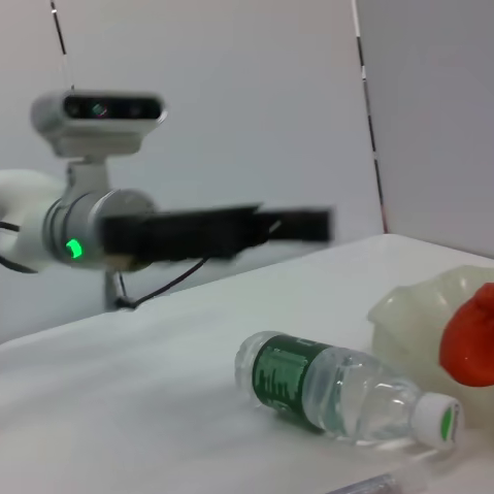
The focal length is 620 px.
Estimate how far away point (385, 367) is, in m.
0.43
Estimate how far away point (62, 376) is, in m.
0.68
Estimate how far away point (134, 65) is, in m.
0.85
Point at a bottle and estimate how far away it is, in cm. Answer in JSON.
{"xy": [335, 391], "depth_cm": 42.8}
